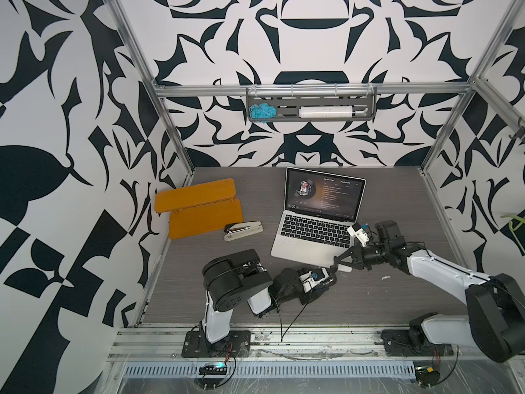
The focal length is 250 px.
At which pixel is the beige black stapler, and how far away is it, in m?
(233, 230), 0.978 m
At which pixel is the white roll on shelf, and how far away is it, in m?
(305, 111), 0.907 m
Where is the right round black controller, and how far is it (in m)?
(422, 374), 0.723 m
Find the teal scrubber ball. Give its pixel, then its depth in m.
(263, 111), 0.920 m
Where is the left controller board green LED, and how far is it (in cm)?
(211, 368), 73.5 cm
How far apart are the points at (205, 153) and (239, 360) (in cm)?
86.1
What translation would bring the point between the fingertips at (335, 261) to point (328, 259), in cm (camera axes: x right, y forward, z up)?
-0.9, 10.3, -2.2
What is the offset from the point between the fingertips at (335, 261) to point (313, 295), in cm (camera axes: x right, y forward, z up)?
-7.4, -1.6, -10.4
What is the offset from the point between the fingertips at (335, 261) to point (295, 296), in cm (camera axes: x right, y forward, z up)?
-13.0, -3.9, -10.0
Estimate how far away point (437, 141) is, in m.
1.126
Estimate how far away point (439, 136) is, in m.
1.111
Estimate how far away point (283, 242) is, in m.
0.962
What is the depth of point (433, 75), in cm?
92.7
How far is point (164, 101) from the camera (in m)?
0.982
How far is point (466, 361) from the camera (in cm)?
72.5
